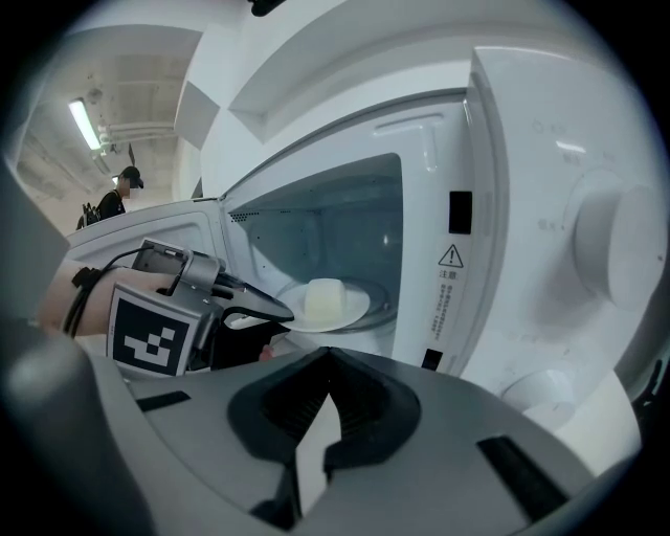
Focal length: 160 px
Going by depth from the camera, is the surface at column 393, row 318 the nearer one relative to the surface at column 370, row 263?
Yep.
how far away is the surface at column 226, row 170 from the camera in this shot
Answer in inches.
19.2 in.
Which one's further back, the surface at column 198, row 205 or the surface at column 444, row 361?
The surface at column 198, row 205.
